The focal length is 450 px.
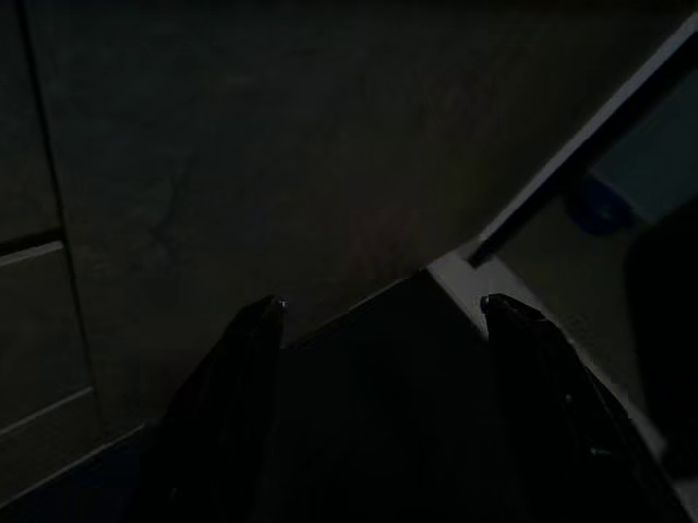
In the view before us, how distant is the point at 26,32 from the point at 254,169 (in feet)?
0.538

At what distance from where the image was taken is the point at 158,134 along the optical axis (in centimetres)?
23.9

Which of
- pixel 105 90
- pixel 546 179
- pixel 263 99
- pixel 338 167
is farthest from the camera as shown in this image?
pixel 546 179

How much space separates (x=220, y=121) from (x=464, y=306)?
929mm

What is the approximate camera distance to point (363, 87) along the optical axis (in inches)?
12.81

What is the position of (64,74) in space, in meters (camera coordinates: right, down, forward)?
(-0.119, -0.075, 0.183)

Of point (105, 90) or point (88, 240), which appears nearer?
point (105, 90)

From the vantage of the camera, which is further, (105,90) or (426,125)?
(426,125)

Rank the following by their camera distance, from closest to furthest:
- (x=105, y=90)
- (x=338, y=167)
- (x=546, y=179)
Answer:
(x=105, y=90), (x=338, y=167), (x=546, y=179)

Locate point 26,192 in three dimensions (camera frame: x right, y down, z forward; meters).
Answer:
(-0.161, -0.031, 0.217)

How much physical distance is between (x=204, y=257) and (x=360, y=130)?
0.168 meters

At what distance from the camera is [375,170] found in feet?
1.478

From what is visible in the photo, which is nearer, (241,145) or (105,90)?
(105,90)

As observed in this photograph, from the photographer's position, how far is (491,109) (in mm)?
527

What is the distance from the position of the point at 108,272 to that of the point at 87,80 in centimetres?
15.7

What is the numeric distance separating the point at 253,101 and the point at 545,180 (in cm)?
94.8

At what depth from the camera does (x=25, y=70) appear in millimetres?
172

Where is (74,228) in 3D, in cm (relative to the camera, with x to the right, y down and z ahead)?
(-16.1, -1.6, 25.5)

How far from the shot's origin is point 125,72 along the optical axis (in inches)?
7.82

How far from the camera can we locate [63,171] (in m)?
0.221

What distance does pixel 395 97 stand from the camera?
0.368 meters

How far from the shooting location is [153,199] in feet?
0.912

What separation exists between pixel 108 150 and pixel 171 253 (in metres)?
0.120
